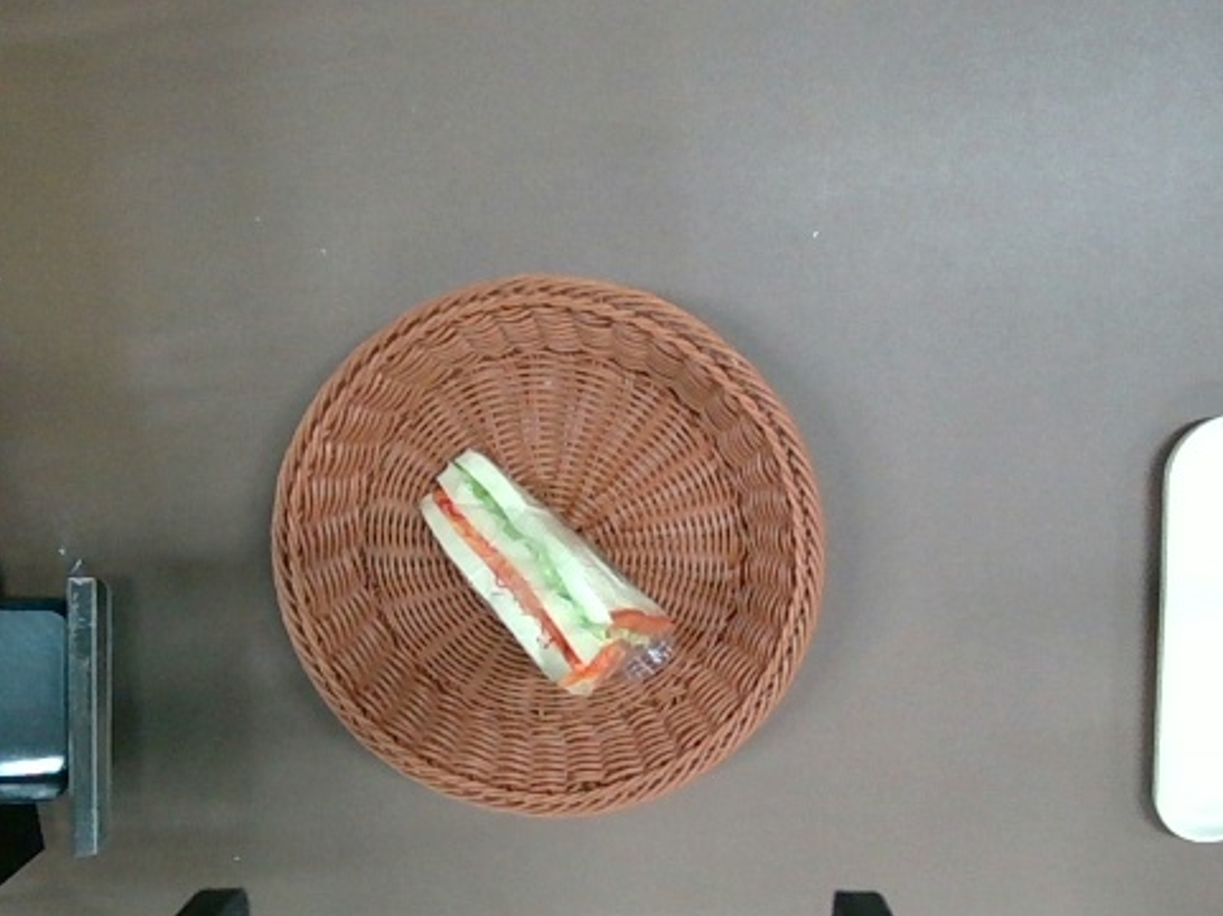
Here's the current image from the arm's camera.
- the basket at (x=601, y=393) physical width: 0.29 metres
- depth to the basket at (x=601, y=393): 0.54 metres
